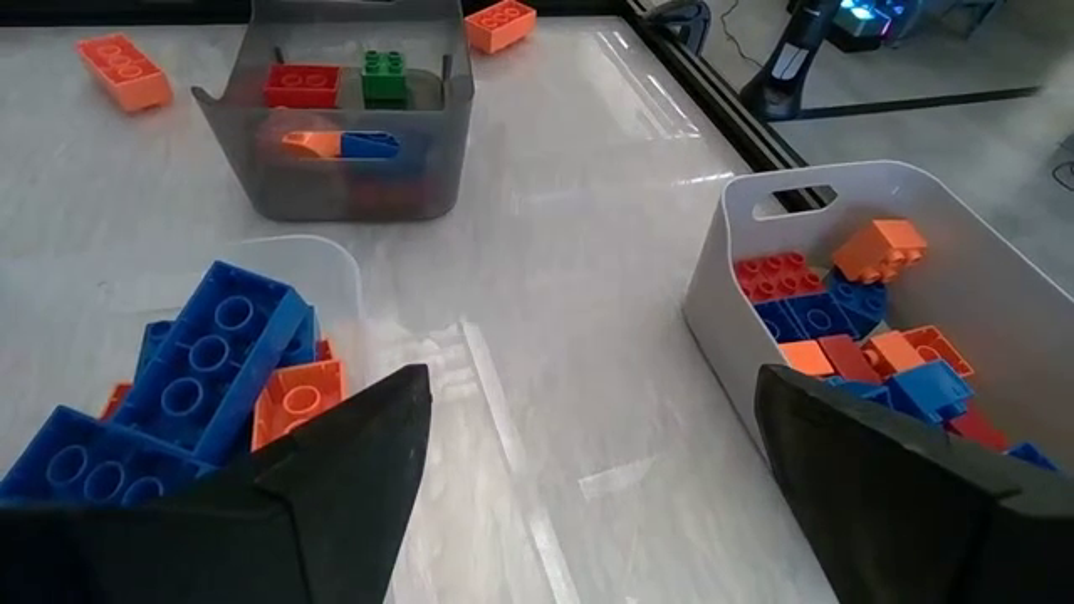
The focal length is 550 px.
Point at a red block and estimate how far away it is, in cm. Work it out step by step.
Pixel: (304, 84)
Endpoints: (266, 85), (338, 88)
Apparent size = √((338 − 266)² + (88 − 85)²) = 72 px
Actual size ≈ 5.0 cm
Depth = focal length × actual size ÷ apparent size = 550 × 5.0 ÷ 72 = 38.2 cm
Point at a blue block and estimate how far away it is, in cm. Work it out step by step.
Pixel: (192, 396)
Endpoints: (166, 442), (264, 278)
Apparent size = √((264 − 166)² + (442 − 278)²) = 191 px
Actual size ≈ 6.3 cm
Depth = focal length × actual size ÷ apparent size = 550 × 6.3 ÷ 191 = 18.1 cm
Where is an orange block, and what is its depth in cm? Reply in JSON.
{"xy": [131, 78], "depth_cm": 37.3}
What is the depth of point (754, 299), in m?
0.31
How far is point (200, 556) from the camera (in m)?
0.05
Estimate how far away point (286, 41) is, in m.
0.45
